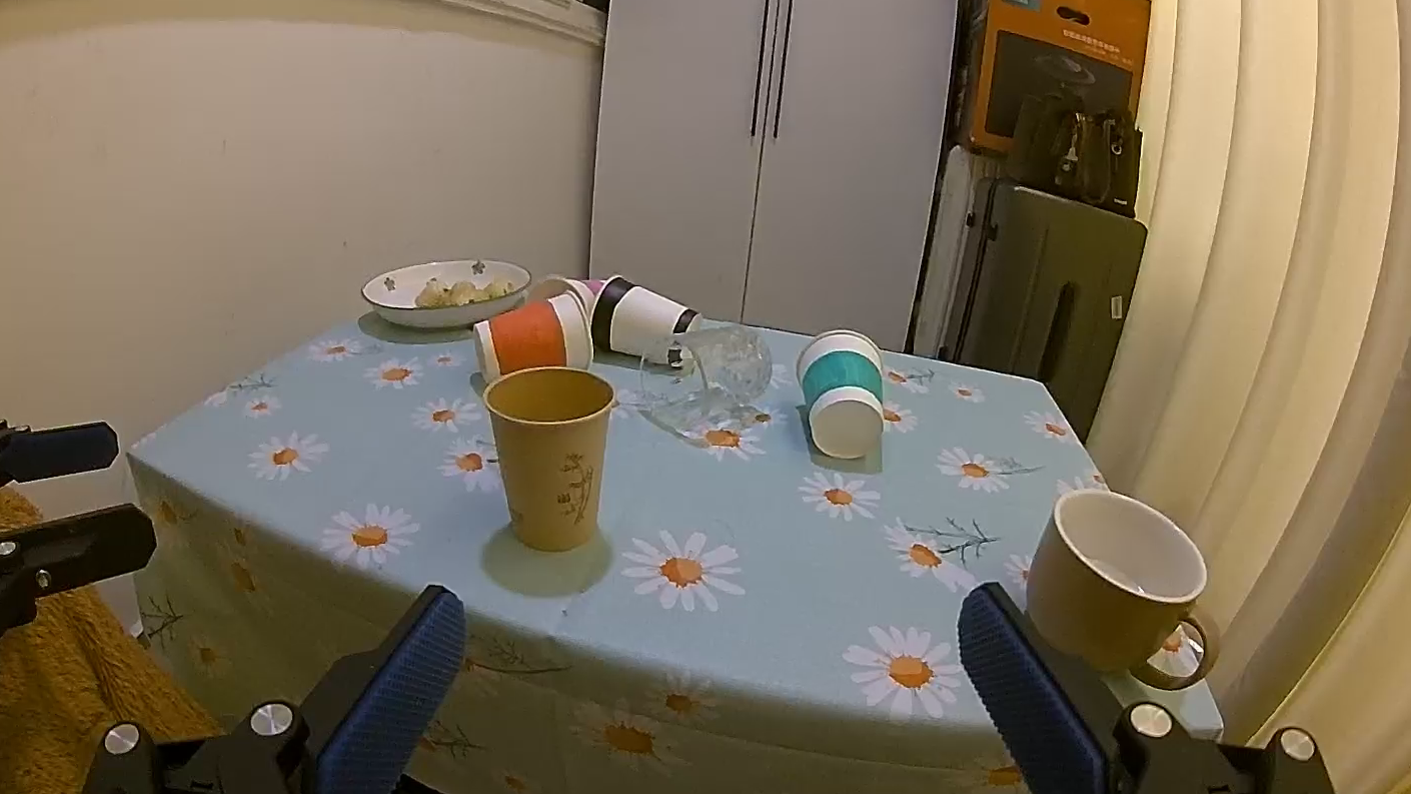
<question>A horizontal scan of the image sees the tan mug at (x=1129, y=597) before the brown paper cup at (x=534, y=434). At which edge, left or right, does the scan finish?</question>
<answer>left</answer>
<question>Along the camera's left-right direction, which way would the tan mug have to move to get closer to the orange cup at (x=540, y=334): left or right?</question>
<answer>left</answer>
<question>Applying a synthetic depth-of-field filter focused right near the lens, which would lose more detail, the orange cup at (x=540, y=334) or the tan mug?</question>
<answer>the orange cup</answer>
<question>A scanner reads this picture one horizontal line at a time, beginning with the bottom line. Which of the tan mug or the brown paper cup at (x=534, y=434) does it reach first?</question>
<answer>the tan mug</answer>
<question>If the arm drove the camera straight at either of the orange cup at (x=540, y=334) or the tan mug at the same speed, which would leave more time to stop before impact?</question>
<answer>the orange cup</answer>
